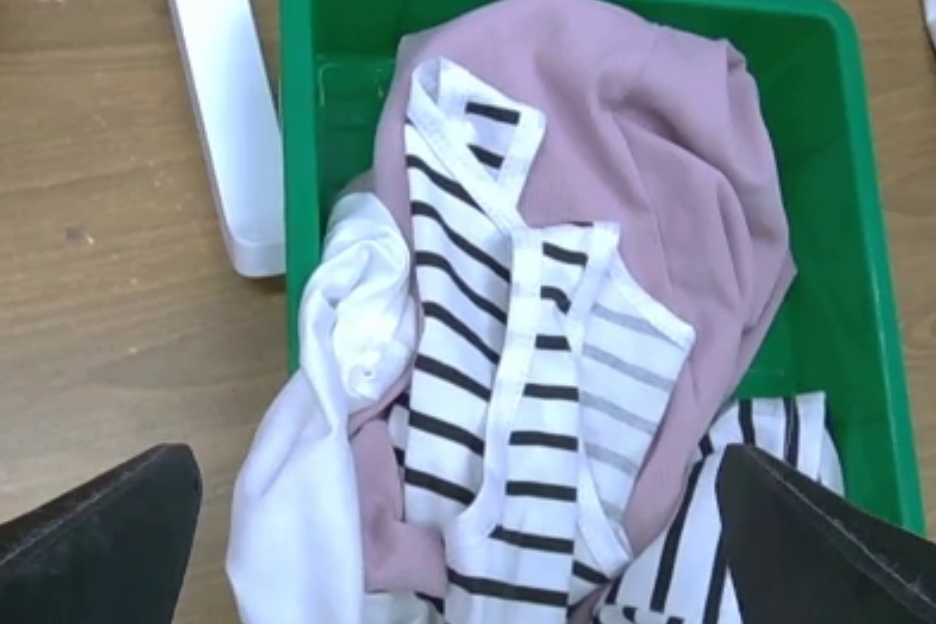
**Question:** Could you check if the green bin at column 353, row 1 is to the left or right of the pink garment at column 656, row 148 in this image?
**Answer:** left

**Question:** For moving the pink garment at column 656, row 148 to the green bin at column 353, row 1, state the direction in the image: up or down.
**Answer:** up

